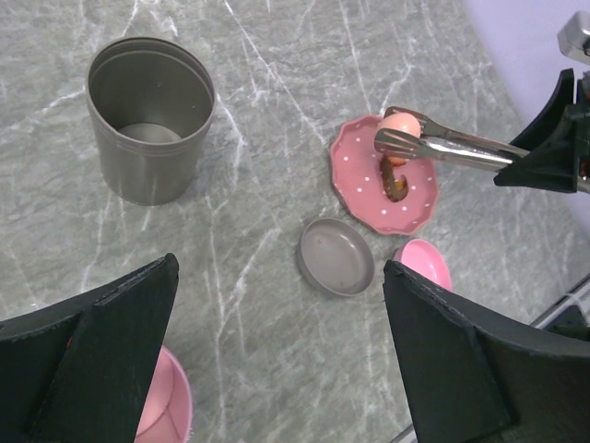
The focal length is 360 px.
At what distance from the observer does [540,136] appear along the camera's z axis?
0.405 m

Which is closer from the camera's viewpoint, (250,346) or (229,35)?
(250,346)

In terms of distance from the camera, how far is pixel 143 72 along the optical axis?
347mm

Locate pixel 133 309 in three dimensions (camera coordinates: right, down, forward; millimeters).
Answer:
(-49, 26, 110)

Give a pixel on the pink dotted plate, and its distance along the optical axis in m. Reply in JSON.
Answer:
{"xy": [359, 189], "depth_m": 0.539}

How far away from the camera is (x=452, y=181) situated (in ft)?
2.083

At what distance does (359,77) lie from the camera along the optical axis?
2.023 feet

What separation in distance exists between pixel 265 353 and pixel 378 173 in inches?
12.36

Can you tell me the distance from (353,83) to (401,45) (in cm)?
16.5

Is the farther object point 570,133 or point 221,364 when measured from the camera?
point 221,364

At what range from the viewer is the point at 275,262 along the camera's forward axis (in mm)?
467

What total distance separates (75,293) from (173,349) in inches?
4.66

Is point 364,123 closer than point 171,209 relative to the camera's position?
No

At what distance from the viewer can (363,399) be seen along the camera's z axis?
463 millimetres

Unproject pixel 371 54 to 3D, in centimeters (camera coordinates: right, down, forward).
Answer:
(14.0, -30.2, 64.3)

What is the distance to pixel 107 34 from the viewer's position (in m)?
0.461

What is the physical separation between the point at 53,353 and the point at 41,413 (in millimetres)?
11

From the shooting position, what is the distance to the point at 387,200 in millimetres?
554
